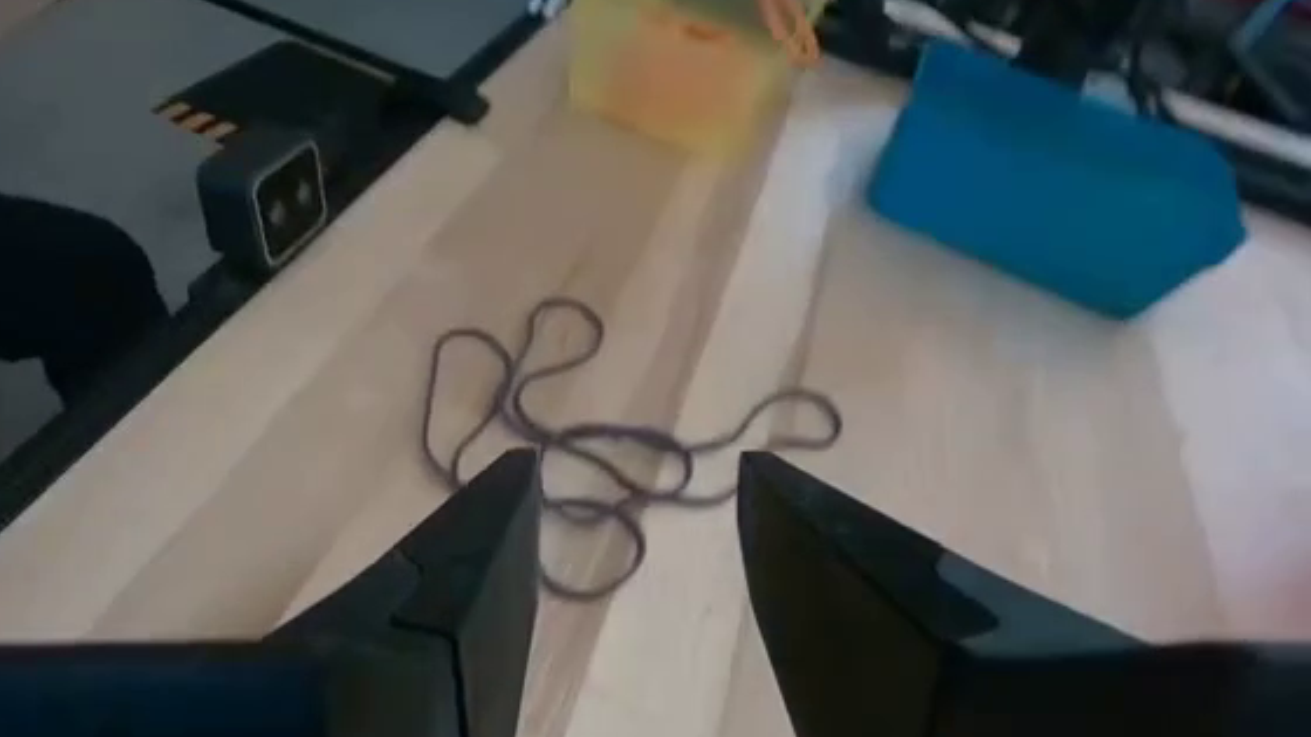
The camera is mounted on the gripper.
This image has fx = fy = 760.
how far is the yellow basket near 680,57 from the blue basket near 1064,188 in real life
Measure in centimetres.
Around 21.6 cm.
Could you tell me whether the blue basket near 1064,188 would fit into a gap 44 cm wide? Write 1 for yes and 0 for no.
1
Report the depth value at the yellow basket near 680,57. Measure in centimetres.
42.5 cm, roughly.
